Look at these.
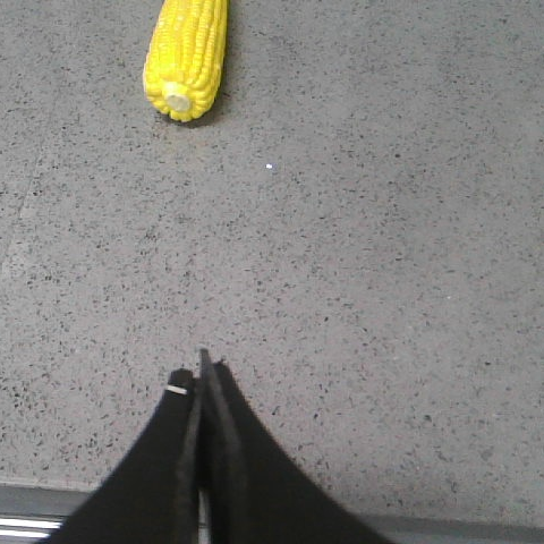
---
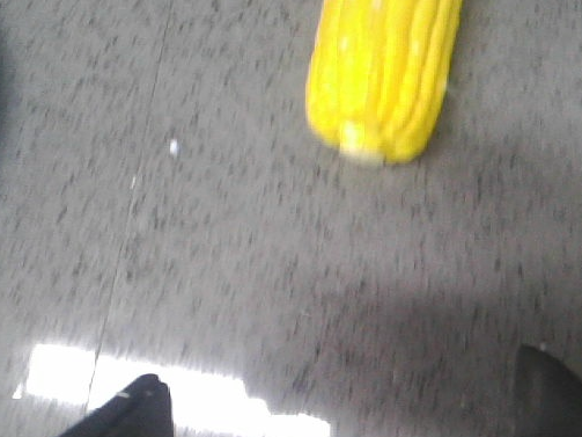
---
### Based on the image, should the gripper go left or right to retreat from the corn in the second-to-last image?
Right

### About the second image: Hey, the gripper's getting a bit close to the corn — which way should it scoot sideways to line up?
Right

